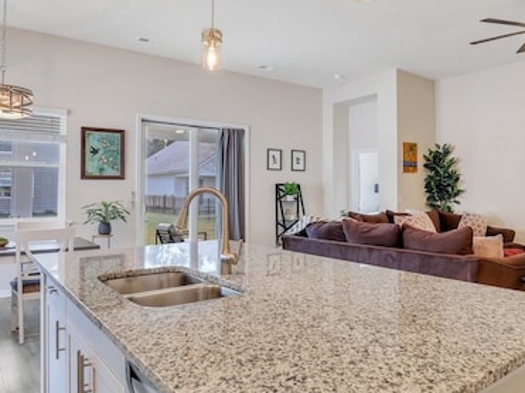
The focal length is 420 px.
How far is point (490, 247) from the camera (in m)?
3.623
